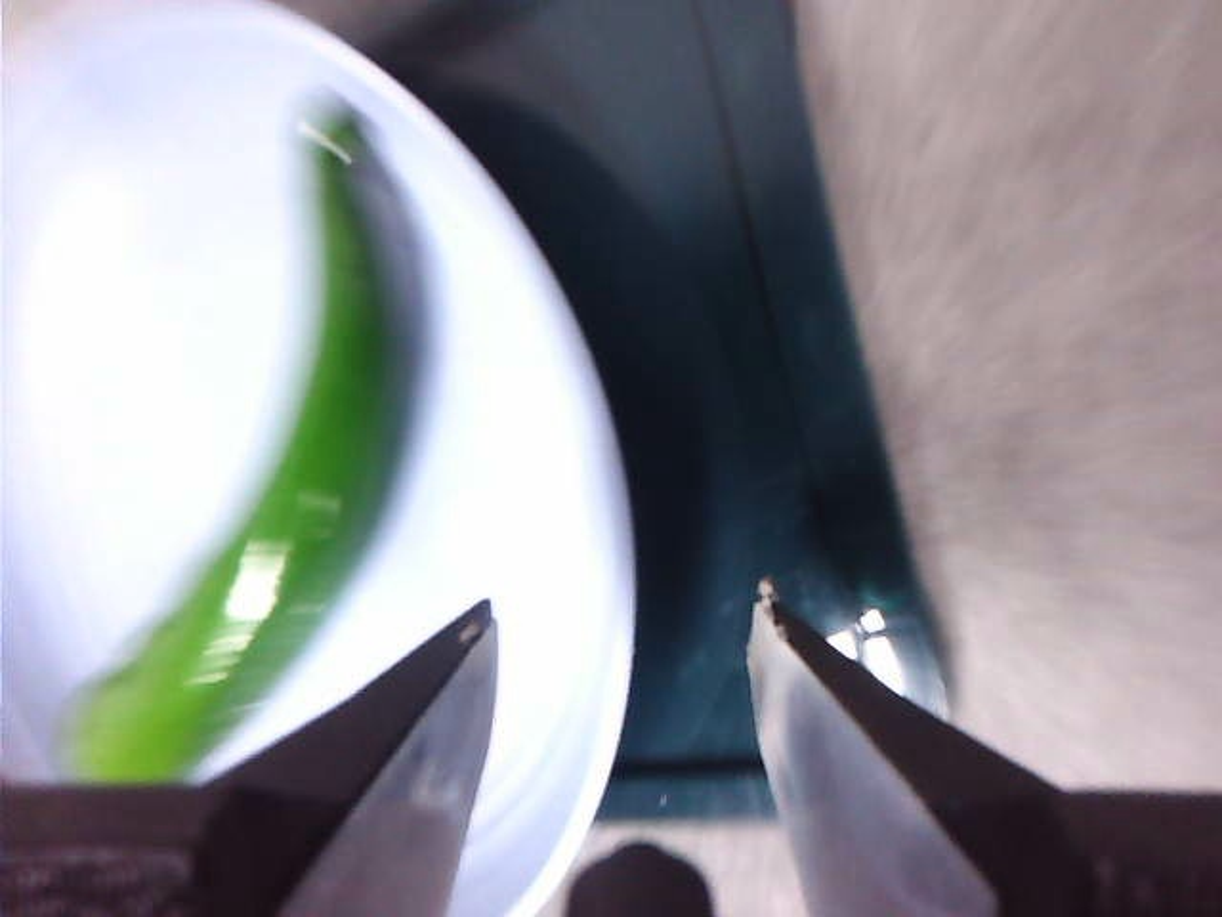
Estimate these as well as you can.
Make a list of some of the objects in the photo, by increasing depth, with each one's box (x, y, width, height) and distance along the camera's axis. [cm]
- dark green tray: [367, 0, 574, 816]; 15.0 cm
- green chili pepper: [67, 113, 340, 668]; 17.5 cm
- white plate: [4, 2, 630, 913]; 21.0 cm

